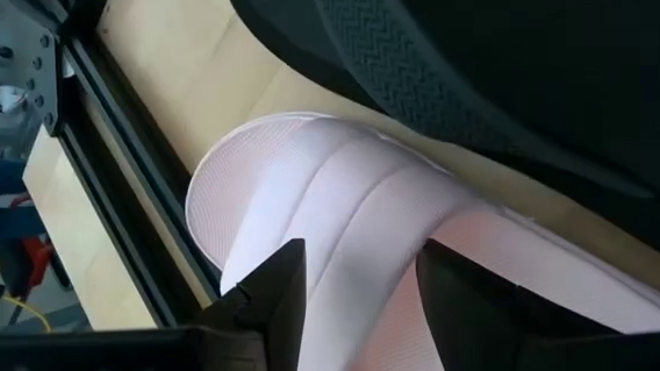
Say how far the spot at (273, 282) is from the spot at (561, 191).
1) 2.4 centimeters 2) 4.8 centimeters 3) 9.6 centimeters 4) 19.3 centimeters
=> 3)
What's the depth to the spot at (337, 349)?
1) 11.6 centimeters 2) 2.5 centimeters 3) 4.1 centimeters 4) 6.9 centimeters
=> 1)
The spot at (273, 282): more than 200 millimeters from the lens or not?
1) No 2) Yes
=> 1)
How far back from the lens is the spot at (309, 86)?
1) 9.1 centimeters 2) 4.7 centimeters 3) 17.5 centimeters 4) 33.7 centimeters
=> 3)
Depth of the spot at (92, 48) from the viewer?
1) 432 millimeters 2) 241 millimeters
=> 2)
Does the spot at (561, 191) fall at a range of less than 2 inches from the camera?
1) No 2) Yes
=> 1)
